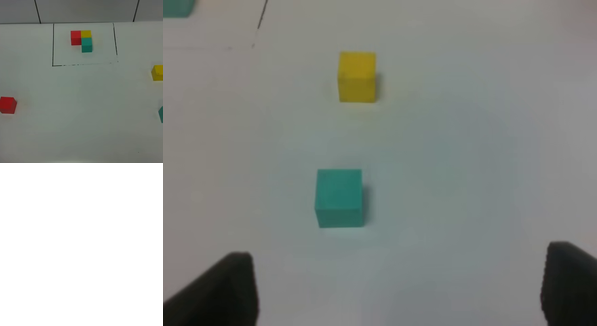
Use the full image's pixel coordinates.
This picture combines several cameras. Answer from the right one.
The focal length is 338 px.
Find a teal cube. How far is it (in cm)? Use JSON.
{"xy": [340, 197], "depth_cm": 33.2}
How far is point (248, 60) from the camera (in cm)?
49.2
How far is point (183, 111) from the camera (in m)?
0.438
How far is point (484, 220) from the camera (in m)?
0.364
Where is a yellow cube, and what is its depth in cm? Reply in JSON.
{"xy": [358, 76], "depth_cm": 41.6}
